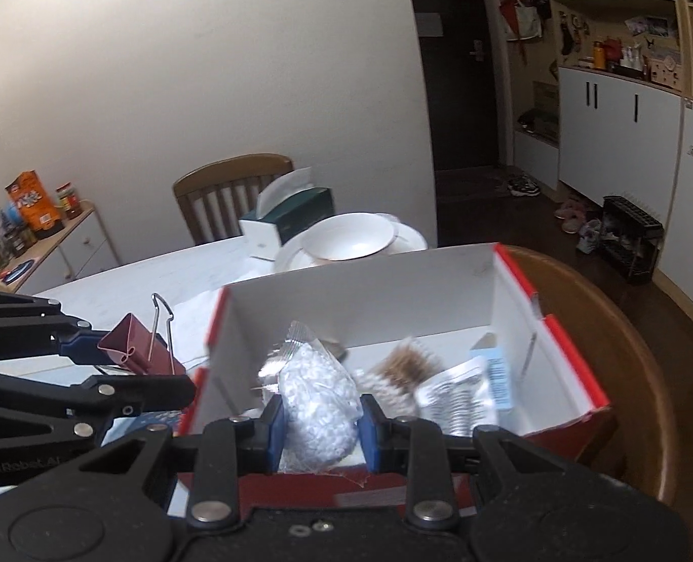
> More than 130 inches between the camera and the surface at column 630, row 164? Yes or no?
no
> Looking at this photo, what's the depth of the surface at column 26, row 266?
roughly 32.4 inches
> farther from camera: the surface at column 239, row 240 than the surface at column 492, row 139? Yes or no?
no
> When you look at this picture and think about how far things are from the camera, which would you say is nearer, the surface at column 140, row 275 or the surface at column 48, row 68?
the surface at column 140, row 275
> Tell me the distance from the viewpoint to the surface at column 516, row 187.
roughly 98.7 inches
